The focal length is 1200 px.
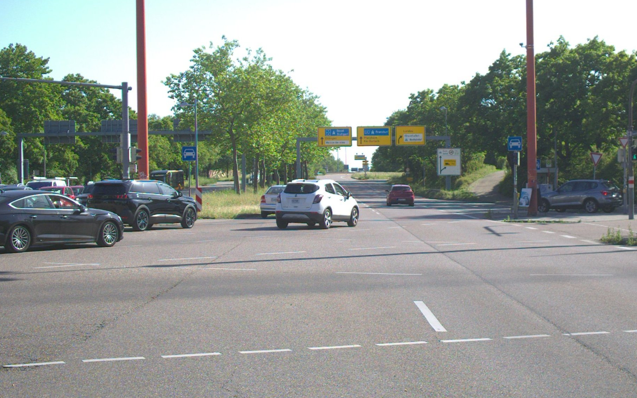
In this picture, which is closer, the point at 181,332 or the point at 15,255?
the point at 181,332

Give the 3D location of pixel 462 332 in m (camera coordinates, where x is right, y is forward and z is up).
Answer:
(1.51, 12.61, -1.39)

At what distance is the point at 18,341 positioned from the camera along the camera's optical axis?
11801 millimetres

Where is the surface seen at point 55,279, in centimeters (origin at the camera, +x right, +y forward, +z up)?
(-416, 1899, -127)

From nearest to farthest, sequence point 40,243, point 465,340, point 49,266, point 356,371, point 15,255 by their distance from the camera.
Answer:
1. point 356,371
2. point 465,340
3. point 49,266
4. point 15,255
5. point 40,243

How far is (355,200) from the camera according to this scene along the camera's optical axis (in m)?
41.3

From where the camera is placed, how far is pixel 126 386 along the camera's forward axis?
9.37 meters

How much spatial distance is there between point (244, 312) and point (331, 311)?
1.05 meters

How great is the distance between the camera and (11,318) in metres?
13.8

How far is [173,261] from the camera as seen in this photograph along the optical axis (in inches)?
911

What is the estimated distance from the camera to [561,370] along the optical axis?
10.2 m

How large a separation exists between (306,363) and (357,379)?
994 millimetres

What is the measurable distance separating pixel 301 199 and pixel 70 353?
2802cm

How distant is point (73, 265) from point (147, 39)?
27.2 m

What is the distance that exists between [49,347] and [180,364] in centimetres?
170

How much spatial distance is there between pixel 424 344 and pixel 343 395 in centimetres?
288

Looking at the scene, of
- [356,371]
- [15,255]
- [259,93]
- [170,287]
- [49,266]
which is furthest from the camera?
[259,93]

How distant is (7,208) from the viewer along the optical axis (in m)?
26.0

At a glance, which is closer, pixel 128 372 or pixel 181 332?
pixel 128 372

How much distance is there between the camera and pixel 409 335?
12.3m

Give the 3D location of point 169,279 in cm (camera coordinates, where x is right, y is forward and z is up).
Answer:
(-233, 1891, -125)

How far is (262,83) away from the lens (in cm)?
7984

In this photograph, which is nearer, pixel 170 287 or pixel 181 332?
pixel 181 332
